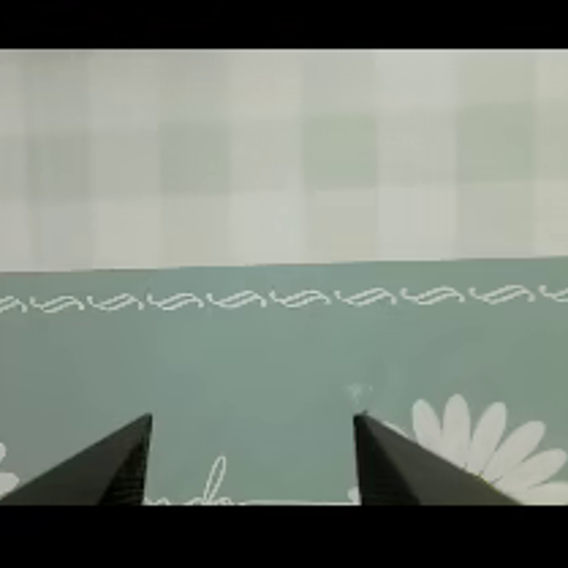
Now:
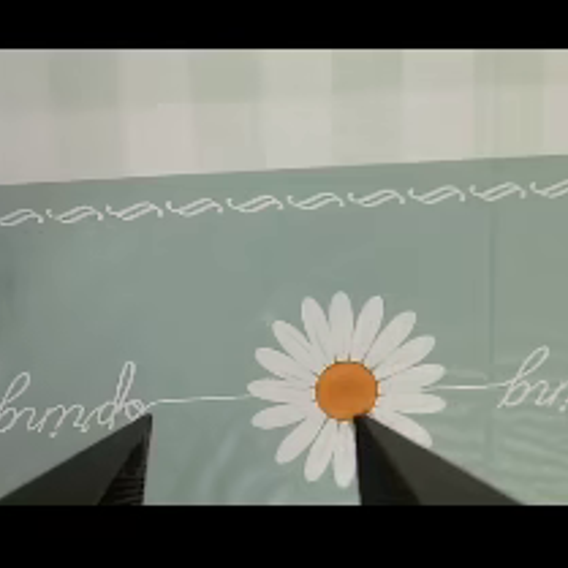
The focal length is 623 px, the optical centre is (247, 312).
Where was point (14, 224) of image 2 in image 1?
[114, 308]
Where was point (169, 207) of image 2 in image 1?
[273, 297]
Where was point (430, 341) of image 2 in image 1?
[562, 456]
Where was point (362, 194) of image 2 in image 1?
[487, 289]
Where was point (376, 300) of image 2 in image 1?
[498, 407]
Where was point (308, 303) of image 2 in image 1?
[420, 406]
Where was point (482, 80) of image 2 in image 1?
out of view
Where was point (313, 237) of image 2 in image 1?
[428, 334]
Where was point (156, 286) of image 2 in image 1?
[254, 379]
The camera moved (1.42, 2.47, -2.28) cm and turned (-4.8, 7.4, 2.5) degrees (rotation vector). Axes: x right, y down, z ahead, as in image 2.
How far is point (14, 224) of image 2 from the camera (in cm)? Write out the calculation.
Same point in image 1: (114, 308)
Lens distortion: small
Corrected for the turn = (114, 308) rotated by (4.8, -7.4, -2.5) degrees = (25, 262)
Shift in y = 262 - 224 = 38 px
Pixels from centre = 262 - 312 = -50 px
Depth = (focal length * move down - pixels from centre * move ahead) / shift = (623 * 2.47 - (-50) * (-2.28)) / 38 = (1538.81 - 114) / 38 = 1424.81 / 38 = 37.5 cm
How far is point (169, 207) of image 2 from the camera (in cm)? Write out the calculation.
Same point in image 1: (273, 297)
Lens distortion: small
Corrected for the turn = (273, 297) rotated by (4.8, -7.4, -2.5) degrees = (190, 245)
Shift in y = 245 - 207 = 38 px
Pixels from centre = 245 - 312 = -67 px
Depth = (focal length * move down - pixels from centre * move ahead) / shift = (623 * 2.47 - (-67) * (-2.28)) / 38 = (1538.81 - 152.76) / 38 = 1386.05 / 38 = 36.5 cm
